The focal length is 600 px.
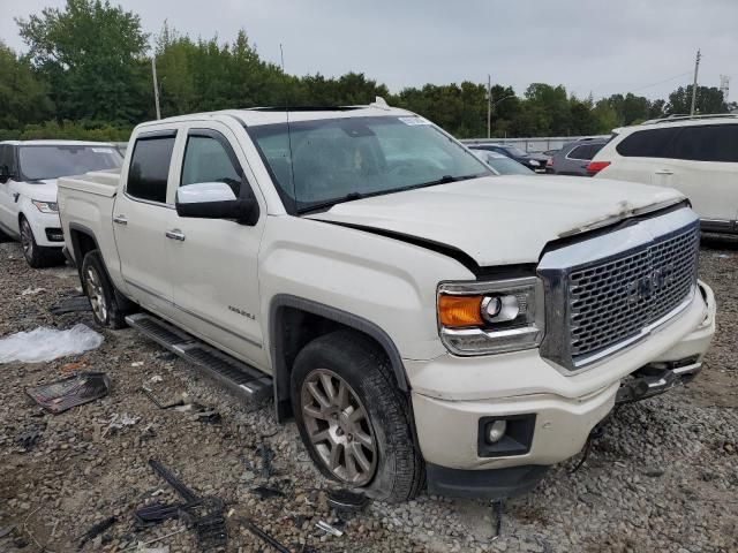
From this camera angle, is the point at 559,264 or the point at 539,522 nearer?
the point at 559,264

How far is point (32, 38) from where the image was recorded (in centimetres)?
6209

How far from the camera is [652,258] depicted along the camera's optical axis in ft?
8.73

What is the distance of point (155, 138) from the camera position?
4508 mm

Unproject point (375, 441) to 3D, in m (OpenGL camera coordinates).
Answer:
(0.03, -0.73, -2.67)

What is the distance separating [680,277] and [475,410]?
1449mm

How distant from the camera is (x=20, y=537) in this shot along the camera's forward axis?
2.85m

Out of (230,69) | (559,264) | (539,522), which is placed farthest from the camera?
(230,69)

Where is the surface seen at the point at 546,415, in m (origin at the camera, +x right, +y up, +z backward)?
(0.66, -0.52, -2.26)

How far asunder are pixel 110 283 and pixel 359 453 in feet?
12.0

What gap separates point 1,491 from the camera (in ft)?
10.6

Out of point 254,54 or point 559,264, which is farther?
point 254,54

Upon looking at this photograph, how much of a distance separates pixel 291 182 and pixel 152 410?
77.4 inches

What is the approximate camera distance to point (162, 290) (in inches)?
169

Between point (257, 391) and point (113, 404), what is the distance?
1.44 metres

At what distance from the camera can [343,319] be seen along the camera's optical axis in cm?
261

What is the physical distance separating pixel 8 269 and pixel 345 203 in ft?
25.2

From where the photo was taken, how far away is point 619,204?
105 inches

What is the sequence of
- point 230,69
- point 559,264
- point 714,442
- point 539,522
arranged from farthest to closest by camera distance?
point 230,69 > point 714,442 > point 539,522 > point 559,264

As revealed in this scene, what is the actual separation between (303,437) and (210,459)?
66cm

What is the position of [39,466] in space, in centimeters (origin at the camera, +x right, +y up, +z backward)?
(-189, -109, -346)

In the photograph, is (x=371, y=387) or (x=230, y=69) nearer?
(x=371, y=387)

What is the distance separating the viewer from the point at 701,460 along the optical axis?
10.3 ft
